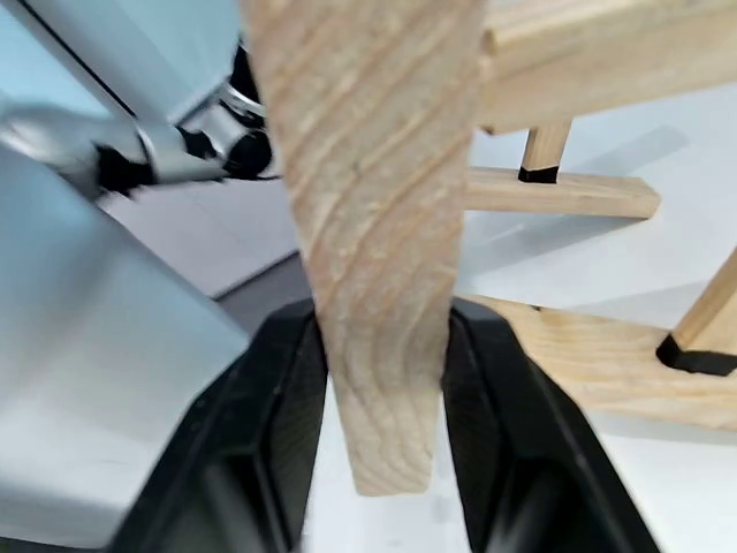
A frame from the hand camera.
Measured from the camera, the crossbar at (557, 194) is 26.5 centimetres away.
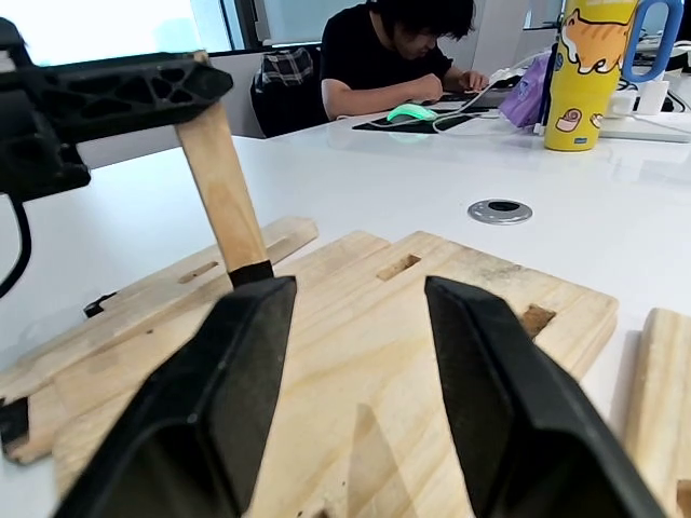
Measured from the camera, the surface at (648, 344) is 15.3 centimetres away.
